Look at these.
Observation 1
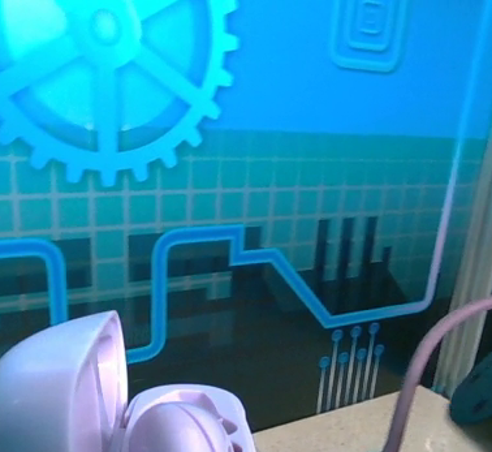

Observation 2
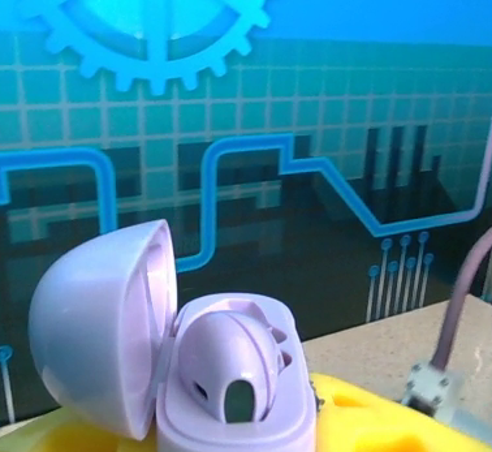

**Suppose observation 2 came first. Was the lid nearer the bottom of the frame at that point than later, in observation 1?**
no

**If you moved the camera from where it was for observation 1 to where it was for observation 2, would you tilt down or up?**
down

